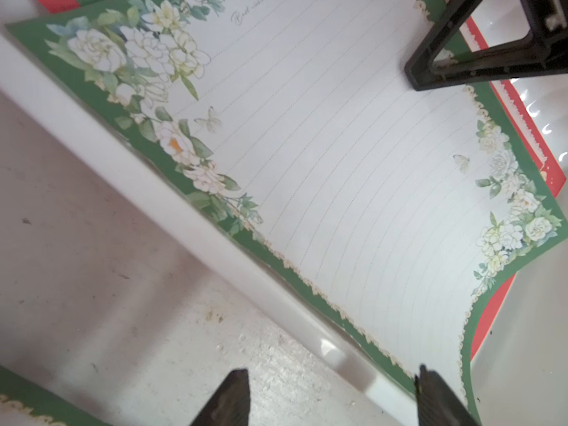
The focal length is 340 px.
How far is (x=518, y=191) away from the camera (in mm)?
225

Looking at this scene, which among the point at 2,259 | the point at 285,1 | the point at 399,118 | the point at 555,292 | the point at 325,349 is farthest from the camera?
the point at 555,292

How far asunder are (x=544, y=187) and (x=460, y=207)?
8.6cm

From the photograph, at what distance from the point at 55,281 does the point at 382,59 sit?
186mm

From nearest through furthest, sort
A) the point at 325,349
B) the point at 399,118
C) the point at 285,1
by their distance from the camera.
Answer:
the point at 325,349, the point at 285,1, the point at 399,118

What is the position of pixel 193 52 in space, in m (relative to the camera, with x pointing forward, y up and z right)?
(0.156, 0.068, -0.039)

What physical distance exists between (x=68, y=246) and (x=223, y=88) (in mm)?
87

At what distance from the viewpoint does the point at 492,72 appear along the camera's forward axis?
0.511 ft

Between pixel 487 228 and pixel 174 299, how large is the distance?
0.199 meters

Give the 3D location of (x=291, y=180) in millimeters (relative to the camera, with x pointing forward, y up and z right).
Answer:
(170, 16, 5)

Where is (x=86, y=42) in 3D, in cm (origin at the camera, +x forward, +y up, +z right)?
(14.2, 6.3, -7.6)

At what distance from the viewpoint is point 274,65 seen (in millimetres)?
168

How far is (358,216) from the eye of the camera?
18.3 centimetres

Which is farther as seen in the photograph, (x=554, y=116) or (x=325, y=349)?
(x=554, y=116)

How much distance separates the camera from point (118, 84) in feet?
0.478

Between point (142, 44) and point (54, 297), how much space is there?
10.0 centimetres

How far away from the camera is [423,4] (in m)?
0.199

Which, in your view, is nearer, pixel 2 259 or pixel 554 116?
pixel 2 259

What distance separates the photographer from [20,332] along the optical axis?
139 mm

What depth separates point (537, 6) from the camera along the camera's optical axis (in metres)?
0.133

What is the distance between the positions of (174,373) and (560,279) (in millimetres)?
253

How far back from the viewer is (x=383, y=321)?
18.7 centimetres
